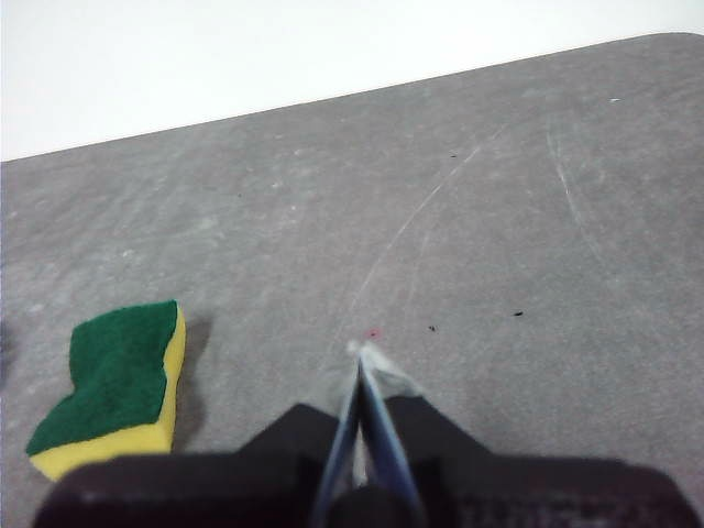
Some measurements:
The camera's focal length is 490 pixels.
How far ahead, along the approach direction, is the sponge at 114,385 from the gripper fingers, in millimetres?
110 mm
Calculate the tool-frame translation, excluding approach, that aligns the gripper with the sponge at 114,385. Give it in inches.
left: 5.2 in and down: 3.4 in
